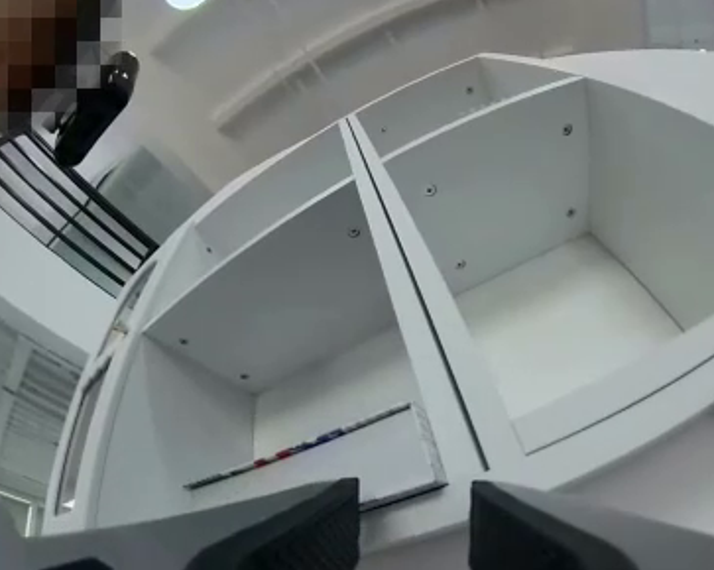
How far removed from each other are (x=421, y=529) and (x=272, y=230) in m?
0.318

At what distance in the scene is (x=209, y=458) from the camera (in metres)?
0.384

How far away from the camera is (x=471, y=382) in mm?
119

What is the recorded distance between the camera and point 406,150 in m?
0.293

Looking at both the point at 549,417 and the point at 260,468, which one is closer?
the point at 549,417

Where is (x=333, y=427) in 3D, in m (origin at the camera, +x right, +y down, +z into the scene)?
(-0.040, 0.207, 0.409)

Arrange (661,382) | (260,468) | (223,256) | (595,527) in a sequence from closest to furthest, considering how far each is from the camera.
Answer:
(595,527) → (661,382) → (260,468) → (223,256)

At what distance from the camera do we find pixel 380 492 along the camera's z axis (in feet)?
0.340

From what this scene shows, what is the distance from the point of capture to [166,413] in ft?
1.214

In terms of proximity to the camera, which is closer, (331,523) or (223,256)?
(331,523)

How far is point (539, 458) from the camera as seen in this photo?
87 mm

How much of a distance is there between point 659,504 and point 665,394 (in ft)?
0.811

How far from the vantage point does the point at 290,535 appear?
2.46 inches

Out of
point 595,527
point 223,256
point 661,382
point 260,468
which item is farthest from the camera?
point 223,256

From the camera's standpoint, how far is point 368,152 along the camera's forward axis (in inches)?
13.95

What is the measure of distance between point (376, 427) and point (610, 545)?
100 mm

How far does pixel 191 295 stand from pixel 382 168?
0.939 feet

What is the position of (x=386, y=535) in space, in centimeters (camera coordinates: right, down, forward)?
(0.9, 11.2, 10.6)

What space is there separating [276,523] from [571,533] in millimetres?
75

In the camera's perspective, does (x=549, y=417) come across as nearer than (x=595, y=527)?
No

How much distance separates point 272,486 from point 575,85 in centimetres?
44.7

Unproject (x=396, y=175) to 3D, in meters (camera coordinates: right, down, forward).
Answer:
(0.039, -0.116, 0.307)

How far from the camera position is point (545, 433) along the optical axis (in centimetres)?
9.1
